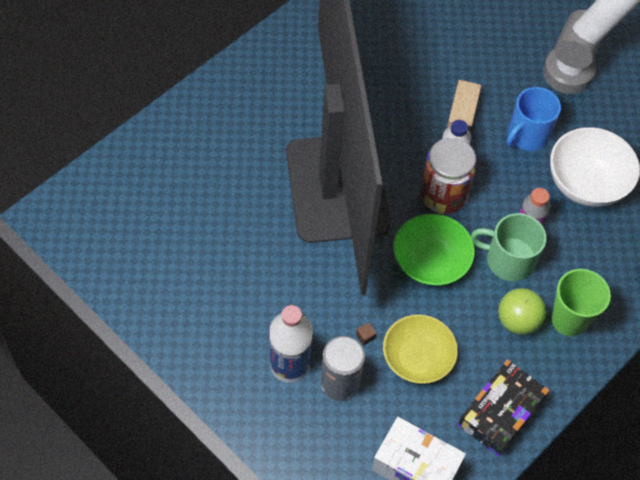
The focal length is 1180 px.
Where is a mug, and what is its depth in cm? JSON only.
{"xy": [537, 111], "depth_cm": 222.3}
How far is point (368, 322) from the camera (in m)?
1.993
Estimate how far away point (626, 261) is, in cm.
209.6
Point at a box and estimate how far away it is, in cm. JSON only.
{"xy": [415, 455], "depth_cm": 183.8}
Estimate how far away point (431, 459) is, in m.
1.836
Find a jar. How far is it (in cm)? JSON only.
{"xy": [448, 175], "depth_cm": 202.2}
